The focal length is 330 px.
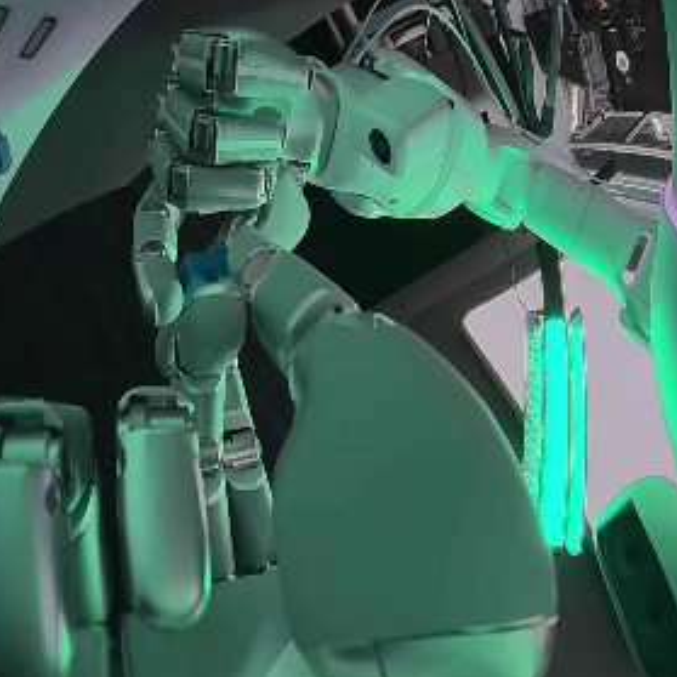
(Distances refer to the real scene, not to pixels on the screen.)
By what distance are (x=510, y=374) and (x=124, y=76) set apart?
2178 millimetres

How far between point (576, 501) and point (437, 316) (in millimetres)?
2355

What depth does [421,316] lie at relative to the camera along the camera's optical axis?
286.9 centimetres

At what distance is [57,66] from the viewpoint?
133 mm

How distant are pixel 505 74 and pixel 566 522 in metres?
0.66

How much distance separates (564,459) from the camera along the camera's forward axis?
0.51m

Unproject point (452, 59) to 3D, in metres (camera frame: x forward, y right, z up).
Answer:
(1.126, 0.480, 0.894)

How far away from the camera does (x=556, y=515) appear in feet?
1.56

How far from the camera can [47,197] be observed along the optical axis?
276mm

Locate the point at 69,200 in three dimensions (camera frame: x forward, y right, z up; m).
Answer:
(0.345, -0.368, 0.169)

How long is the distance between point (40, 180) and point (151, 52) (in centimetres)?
15.6

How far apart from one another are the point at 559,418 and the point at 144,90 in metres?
0.74

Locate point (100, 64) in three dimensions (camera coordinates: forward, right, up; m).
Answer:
(0.177, -0.172, 0.177)

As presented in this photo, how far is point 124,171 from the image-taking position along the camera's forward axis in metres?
0.47

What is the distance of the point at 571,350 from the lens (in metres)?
0.57

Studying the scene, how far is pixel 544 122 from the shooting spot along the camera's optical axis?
1.775 ft

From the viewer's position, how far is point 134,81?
245mm

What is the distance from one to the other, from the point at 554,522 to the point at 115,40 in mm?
749
